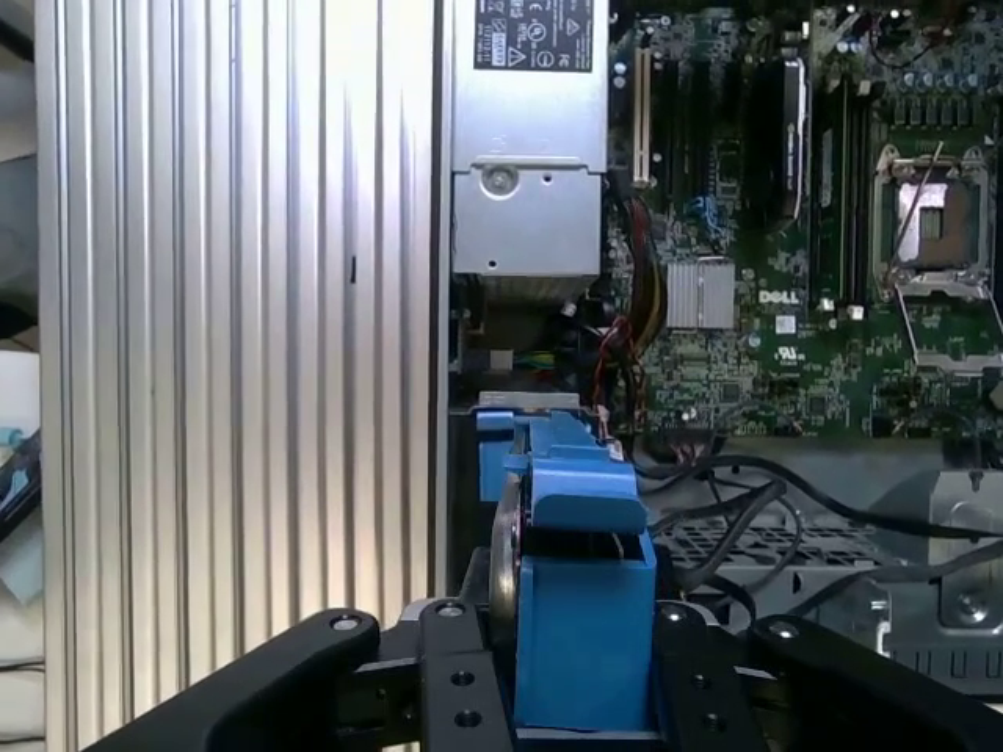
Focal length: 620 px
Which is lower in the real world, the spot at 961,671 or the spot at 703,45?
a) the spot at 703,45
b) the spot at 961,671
a
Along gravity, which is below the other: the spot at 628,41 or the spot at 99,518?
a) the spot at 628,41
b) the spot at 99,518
b
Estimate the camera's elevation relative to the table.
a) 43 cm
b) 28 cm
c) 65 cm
a
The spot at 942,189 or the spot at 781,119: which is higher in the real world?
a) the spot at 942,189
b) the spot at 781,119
b
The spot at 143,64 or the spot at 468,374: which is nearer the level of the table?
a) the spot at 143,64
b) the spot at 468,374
a
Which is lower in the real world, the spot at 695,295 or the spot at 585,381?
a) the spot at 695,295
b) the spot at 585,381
a
